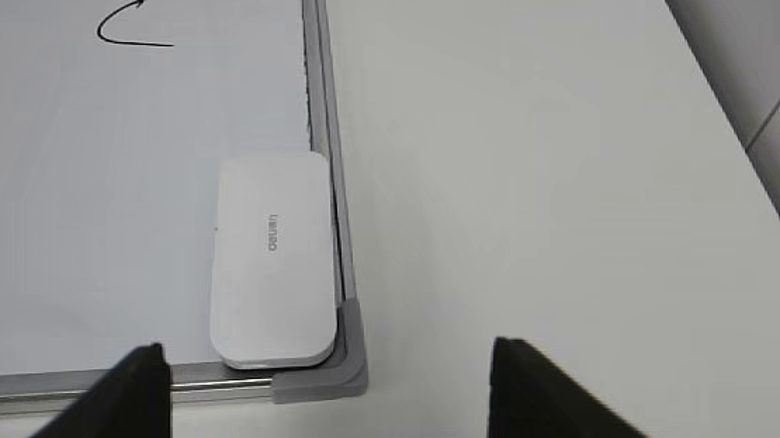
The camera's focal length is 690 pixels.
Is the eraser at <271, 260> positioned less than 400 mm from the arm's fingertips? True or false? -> true
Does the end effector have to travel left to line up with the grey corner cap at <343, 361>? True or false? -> false
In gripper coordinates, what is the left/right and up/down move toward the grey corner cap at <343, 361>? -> right: 11 mm, down: 112 mm
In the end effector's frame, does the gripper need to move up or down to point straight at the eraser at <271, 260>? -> down
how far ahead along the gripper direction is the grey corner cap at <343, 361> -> 174 mm
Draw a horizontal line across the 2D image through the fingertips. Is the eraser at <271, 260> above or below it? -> above
